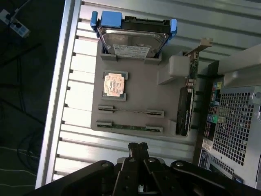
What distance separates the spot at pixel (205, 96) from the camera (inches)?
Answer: 14.1 in.
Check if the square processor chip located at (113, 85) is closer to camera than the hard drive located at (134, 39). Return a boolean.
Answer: False
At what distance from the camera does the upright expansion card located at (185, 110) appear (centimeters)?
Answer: 29.2 cm.
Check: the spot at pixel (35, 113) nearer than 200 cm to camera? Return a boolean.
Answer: True
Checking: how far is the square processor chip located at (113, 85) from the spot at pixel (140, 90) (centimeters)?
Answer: 6.1 cm.
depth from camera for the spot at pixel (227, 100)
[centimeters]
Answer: 29.6 cm.
